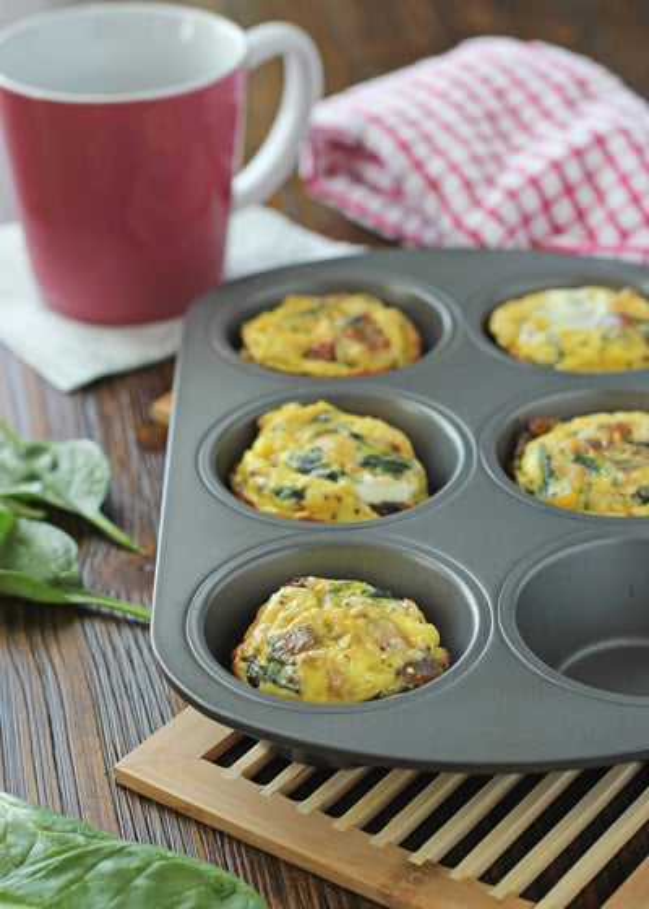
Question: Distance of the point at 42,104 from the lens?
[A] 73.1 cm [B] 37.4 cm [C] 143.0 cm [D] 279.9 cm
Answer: A

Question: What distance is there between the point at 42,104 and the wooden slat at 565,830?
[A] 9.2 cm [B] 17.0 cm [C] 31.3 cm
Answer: C

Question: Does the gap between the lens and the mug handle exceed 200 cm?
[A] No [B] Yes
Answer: A

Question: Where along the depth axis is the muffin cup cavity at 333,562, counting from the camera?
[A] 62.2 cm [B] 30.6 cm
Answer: A

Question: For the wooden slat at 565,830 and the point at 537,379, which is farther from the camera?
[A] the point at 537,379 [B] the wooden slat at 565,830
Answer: A

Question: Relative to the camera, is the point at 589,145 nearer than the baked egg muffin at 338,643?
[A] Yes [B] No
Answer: B

